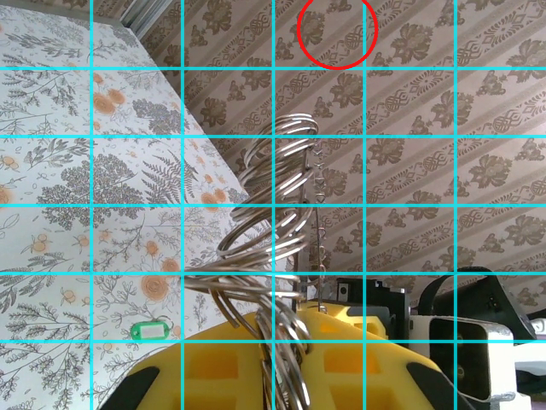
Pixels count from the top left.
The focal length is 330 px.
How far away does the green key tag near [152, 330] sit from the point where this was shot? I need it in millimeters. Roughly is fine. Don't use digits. Four hundred four millimetres.
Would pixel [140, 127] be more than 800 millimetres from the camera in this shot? Nope.
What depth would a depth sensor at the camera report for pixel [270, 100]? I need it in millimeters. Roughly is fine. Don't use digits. Seven hundred thirteen millimetres.
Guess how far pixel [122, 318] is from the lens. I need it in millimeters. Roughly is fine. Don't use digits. Three hundred eighty-six millimetres.
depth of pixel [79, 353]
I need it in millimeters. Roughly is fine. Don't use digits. Three hundred thirty-four millimetres.
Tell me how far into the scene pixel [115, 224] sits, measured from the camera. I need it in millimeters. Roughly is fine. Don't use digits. Four hundred forty-one millimetres.
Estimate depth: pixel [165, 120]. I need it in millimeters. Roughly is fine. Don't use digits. Six hundred forty millimetres.
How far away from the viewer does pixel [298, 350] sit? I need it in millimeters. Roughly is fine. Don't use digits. Seventy millimetres.
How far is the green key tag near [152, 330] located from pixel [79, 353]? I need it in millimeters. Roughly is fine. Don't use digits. Eighty-five millimetres.
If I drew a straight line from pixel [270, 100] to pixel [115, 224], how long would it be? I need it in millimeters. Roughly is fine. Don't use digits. Four hundred twenty-two millimetres.
